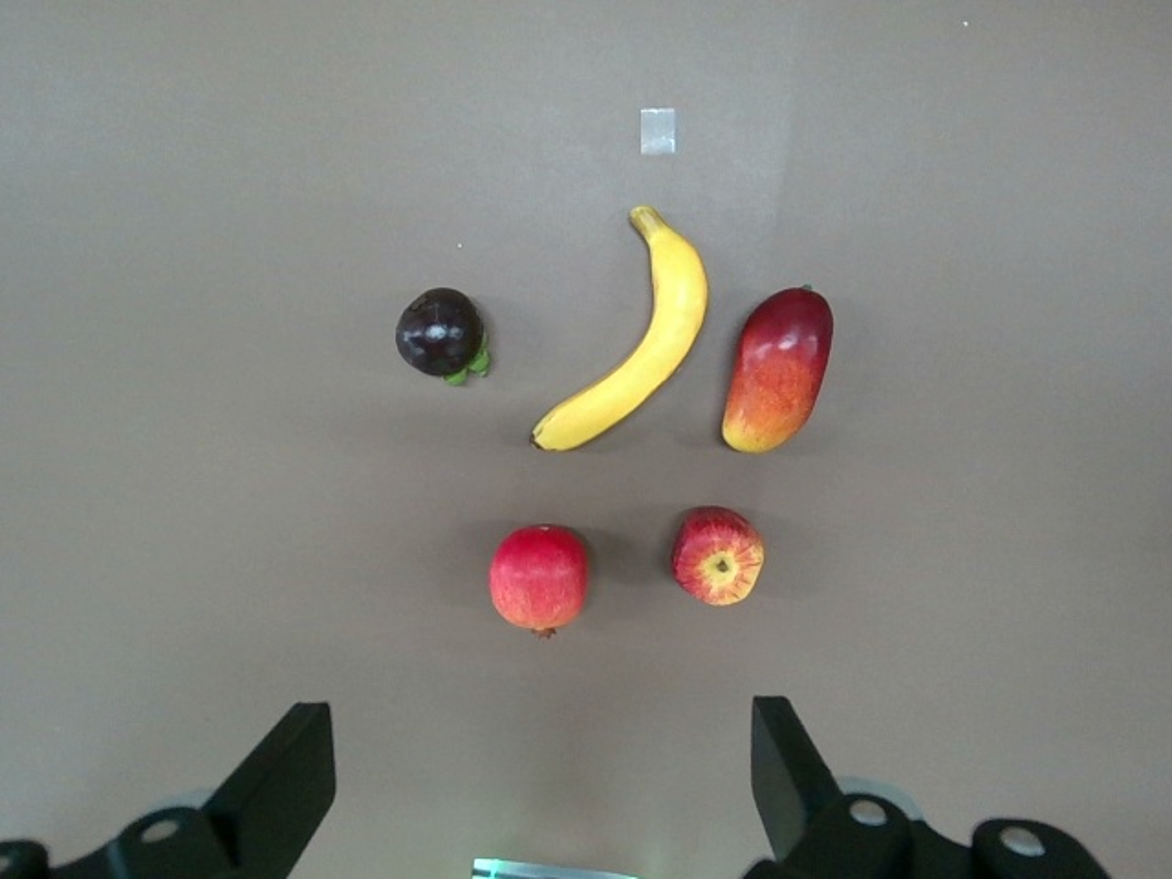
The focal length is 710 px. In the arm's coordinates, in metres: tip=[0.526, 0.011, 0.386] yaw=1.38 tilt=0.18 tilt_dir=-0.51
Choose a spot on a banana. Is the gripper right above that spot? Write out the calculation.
Banana: at (588, 412)
Where the gripper would land: (605, 407)
Offset right in the picture ≈ -0.013 m
Offset up in the picture ≈ -0.003 m
Picture right, in the arm's axes = (cos(yaw), sin(yaw)) = (cos(1.38), sin(1.38)) = (0.190, 0.982)
Picture up, in the arm's axes = (-sin(yaw), cos(yaw)) = (-0.982, 0.190)
Move = offset right * picture right + offset up * picture up = -0.013 * (0.190, 0.982) + (-0.003) * (-0.982, 0.190) = (0.000, -0.013) m
New position = tip + move = (0.526, 0.011) + (0.000, -0.013) = (0.526, -0.002) m
Distance to move = sqrt(0.000^2 + (-0.013)^2) = 0.013 m
Lined up (within 0.02 m)? 0.013 < 0.02, so yes
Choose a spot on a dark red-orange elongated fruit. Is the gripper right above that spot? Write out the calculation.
Dark red-orange elongated fruit: at (782, 347)
Where the gripper would land: (605, 407)
Offset right in the picture ≈ 0.121 m
Offset up in the picture ≈ 0.044 m
Picture right, in the arm's axes = (cos(yaw), sin(yaw)) = (cos(1.38), sin(1.38)) = (0.190, 0.982)
Picture up, in the arm's axes = (-sin(yaw), cos(yaw)) = (-0.982, 0.190)
Move = offset right * picture right + offset up * picture up = 0.121 * (0.190, 0.982) + 0.044 * (-0.982, 0.190) = (-0.020, 0.127) m
New position = tip + move = (0.526, 0.011) + (-0.020, 0.127) = (0.506, 0.138) m
Distance to move = sqrt((-0.020)^2 + 0.127^2) = 0.129 m
Lined up (within 0.02 m)? 0.129 >= 0.02, so no
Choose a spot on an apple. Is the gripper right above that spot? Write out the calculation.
Apple: at (718, 553)
Where the gripper would land: (605, 407)
Offset right in the picture ≈ 0.081 m
Offset up in the picture ≈ -0.103 m
Picture right, in the arm's axes = (cos(yaw), sin(yaw)) = (cos(1.38), sin(1.38)) = (0.190, 0.982)
Picture up, in the arm's axes = (-sin(yaw), cos(yaw)) = (-0.982, 0.190)
Move = offset right * picture right + offset up * picture up = 0.081 * (0.190, 0.982) + (-0.103) * (-0.982, 0.190) = (0.117, 0.060) m
New position = tip + move = (0.526, 0.011) + (0.117, 0.060) = (0.643, 0.071) m
Distance to move = sqrt(0.117^2 + 0.060^2) = 0.131 m
Lined up (within 0.02 m)? 0.131 >= 0.02, so no
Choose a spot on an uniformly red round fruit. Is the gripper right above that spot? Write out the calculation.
Uniformly red round fruit: at (539, 572)
Where the gripper would land: (605, 407)
Offset right in the picture ≈ -0.049 m
Offset up in the picture ≈ -0.116 m
Picture right, in the arm's axes = (cos(yaw), sin(yaw)) = (cos(1.38), sin(1.38)) = (0.190, 0.982)
Picture up, in the arm's axes = (-sin(yaw), cos(yaw)) = (-0.982, 0.190)
Move = offset right * picture right + offset up * picture up = -0.049 * (0.190, 0.982) + (-0.116) * (-0.982, 0.190) = (0.105, -0.070) m
New position = tip + move = (0.526, 0.011) + (0.105, -0.070) = (0.631, -0.059) m
Distance to move = sqrt(0.105^2 + (-0.070)^2) = 0.126 m
Lined up (within 0.02 m)? 0.126 >= 0.02, so no
